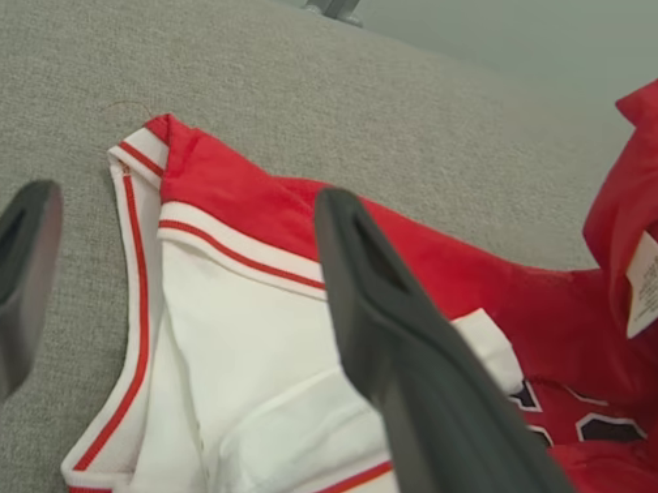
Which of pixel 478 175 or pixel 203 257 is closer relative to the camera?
pixel 203 257

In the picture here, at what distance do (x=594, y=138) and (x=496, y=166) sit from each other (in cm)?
13.8

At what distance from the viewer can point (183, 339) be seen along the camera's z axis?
0.22m

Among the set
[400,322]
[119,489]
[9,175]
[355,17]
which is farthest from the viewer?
[355,17]

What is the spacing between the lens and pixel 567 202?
426mm

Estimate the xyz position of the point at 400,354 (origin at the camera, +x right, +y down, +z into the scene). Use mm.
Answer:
(8, 13, 84)

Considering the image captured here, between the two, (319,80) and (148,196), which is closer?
(148,196)

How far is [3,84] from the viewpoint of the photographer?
10.03 inches

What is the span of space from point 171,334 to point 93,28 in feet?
0.61

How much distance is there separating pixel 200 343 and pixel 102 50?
0.565 feet

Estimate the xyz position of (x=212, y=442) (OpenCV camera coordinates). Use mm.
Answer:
(-36, 61, 202)

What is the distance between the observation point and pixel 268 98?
0.35 meters

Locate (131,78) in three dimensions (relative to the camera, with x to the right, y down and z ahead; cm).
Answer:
(-9.6, -8.3, 30.1)

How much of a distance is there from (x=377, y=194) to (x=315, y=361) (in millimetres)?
121

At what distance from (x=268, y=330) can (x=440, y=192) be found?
0.16 m

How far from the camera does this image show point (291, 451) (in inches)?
8.26

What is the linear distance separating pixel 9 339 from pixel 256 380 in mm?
152

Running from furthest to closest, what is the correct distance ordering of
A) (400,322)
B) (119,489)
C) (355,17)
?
(355,17), (119,489), (400,322)

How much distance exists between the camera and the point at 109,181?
9.99 inches

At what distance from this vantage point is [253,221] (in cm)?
26.0

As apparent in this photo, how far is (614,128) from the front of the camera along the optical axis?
54.9 centimetres

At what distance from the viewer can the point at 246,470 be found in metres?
0.20

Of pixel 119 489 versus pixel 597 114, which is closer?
pixel 119 489
